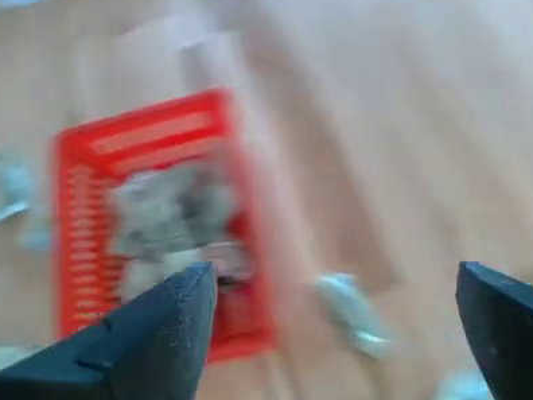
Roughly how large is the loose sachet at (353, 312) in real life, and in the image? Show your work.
Real size ≈ 5.5 cm
Edge pixels: (330, 275), (380, 356)
Apparent size = √((380 - 330)² + (356 - 275)²) = 95 px
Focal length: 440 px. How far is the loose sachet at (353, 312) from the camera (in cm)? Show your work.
Depth = focal length × real size / apparent size = 440 × 5.5 / 95 = 25.5 cm
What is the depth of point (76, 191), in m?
0.271
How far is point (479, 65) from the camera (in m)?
0.304
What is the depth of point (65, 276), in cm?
24.2
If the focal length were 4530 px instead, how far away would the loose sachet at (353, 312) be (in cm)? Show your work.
Depth = focal length × real size / apparent size = 4530 × 5.5 / 95 = 262.3 cm
